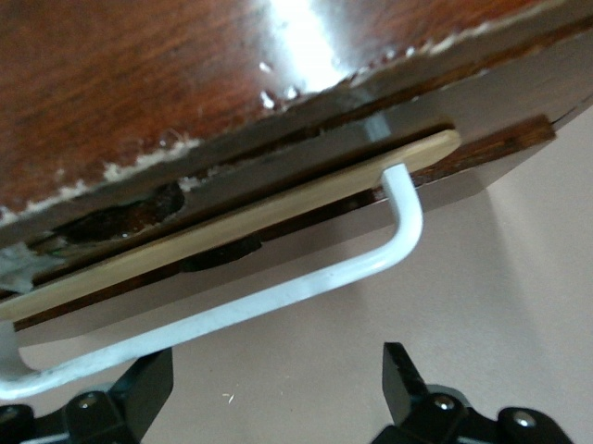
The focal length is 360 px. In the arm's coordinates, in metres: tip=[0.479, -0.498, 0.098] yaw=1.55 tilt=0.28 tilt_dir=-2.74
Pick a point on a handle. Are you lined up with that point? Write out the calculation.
Handle: pixel (21, 381)
Going straight down, the gripper lands at: (304, 332)
Error right in the picture ≈ -0.078 m
Error up in the picture ≈ 0.003 m
Picture right, in the arm's axes = (cos(yaw), sin(yaw)) = (cos(1.55), sin(1.55)) = (0.021, 1.000)
Picture up, in the arm's axes = (-sin(yaw), cos(yaw)) = (-1.000, 0.021)
Move = error right × picture right + error up × picture up = -0.078 × (0.021, 1.000) + 0.003 × (-1.000, 0.021) = (-0.005, -0.078) m
Target = tip + move = (0.479, -0.498) + (-0.005, -0.078) = (0.474, -0.576) m
Distance to move = √((-0.005)² + (-0.078)²) = 0.078 m
Lined up (within 0.02 m)? 0.078 ≥ 0.02, so no
